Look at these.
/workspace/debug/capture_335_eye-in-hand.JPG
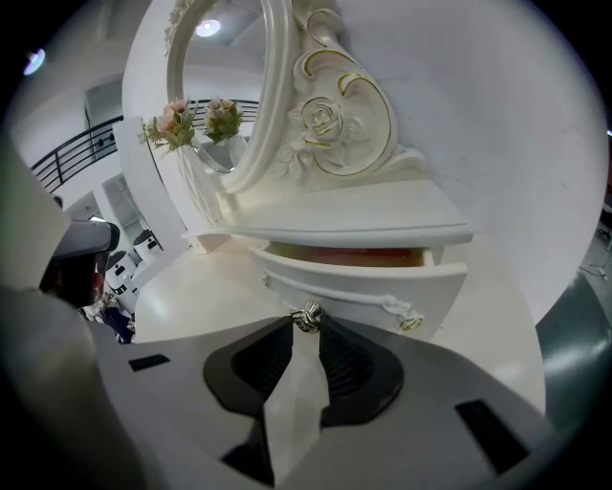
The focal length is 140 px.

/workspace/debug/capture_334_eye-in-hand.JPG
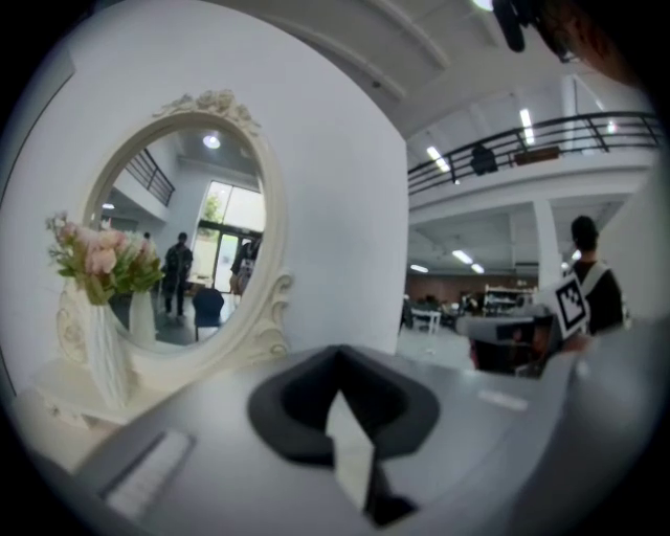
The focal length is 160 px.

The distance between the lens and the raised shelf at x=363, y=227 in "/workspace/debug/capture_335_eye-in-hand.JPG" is 0.088 meters.
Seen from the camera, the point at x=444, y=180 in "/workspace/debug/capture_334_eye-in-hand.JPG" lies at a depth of 2.385 meters.
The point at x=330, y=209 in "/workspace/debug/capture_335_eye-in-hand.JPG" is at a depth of 0.141 meters.
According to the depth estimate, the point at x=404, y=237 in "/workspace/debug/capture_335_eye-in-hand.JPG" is 0.074 meters from the camera.
